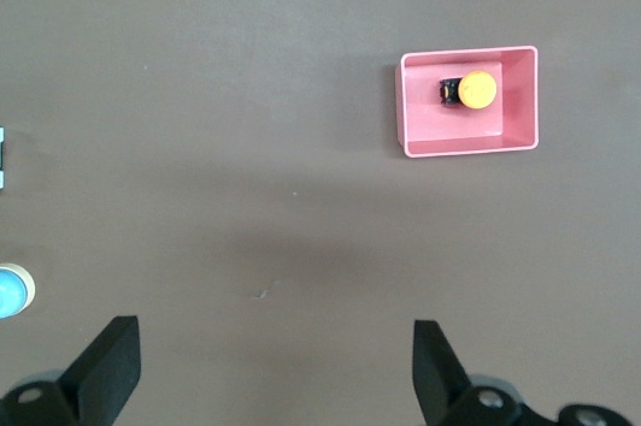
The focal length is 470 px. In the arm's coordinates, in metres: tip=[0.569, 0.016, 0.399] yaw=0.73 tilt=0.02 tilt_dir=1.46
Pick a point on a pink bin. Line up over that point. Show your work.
Pink bin: pixel (468, 54)
Spot straight below the gripper: (294, 177)
Error right in the image ~ 0.192 m
Error up in the image ~ 0.138 m
Image right, in the arm's axes = (cos(yaw), sin(yaw)) = (cos(0.73), sin(0.73)) = (0.745, 0.667)
Image up, in the arm's axes = (-sin(yaw), cos(yaw)) = (-0.667, 0.745)
Move = error right * image right + error up * image up = 0.192 * (0.745, 0.667) + 0.138 * (-0.667, 0.745) = (0.051, 0.231) m
Goal = tip + move = (0.569, 0.016) + (0.051, 0.231) = (0.620, 0.247) m
Length of the move = sqrt(0.051**2 + 0.231**2) = 0.237 m
Lined up before moving (within 0.02 m)? 0.237 >= 0.02, so no
